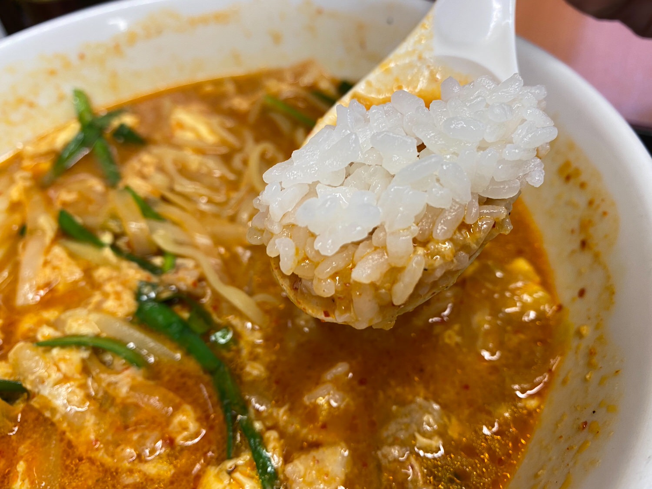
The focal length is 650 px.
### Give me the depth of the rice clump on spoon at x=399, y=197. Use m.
About 0.122 metres.

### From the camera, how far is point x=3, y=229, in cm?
Around 18.0 centimetres.

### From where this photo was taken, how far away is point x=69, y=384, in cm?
Looks like 14.8 centimetres.

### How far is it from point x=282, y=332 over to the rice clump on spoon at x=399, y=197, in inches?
Just about 2.1 inches.

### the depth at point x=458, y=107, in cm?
Somewhere near 13.2 centimetres.

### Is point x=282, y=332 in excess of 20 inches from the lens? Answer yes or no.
No.

